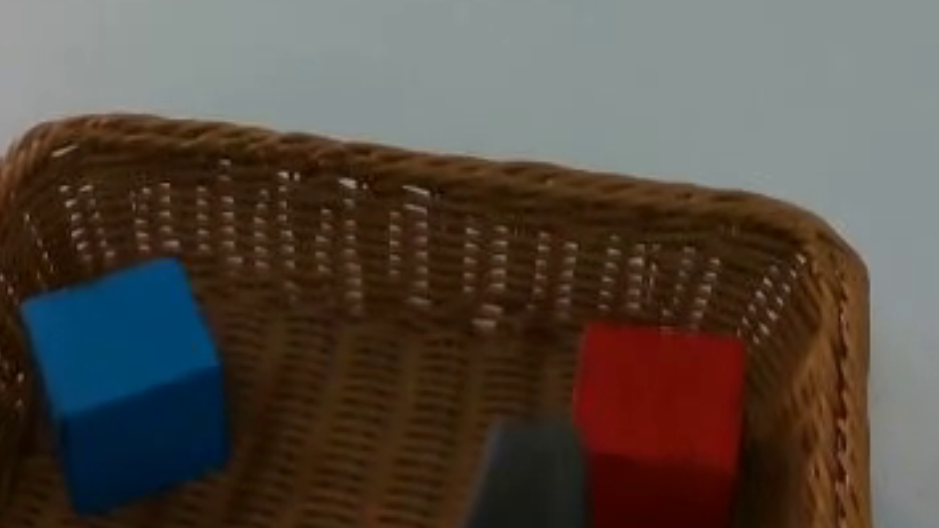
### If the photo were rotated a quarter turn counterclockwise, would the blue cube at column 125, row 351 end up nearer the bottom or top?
Bottom

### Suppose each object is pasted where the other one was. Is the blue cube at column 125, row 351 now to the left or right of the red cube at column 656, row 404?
Right

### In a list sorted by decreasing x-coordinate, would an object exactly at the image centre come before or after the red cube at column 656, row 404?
After

